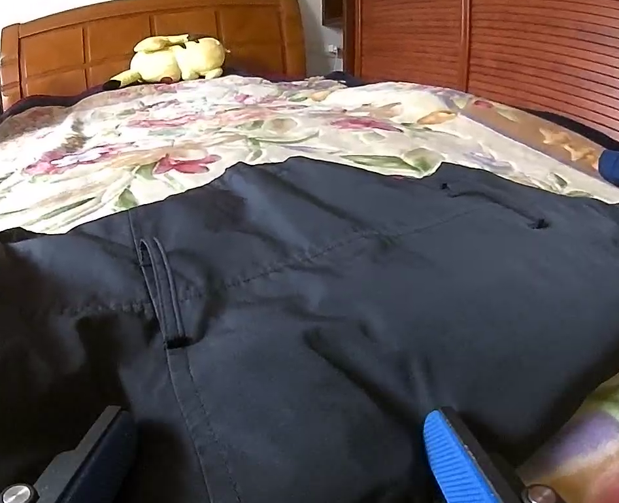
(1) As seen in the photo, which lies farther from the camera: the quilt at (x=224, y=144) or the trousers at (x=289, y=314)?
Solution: The quilt.
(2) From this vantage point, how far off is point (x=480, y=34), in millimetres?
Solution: About 976 millimetres.
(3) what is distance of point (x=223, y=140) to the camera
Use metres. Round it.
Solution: About 0.62 metres.
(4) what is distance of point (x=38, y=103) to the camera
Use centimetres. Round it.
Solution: About 126 centimetres.
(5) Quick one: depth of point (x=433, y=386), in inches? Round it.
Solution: About 5 inches.
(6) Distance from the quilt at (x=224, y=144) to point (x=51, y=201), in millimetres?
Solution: About 276 millimetres.
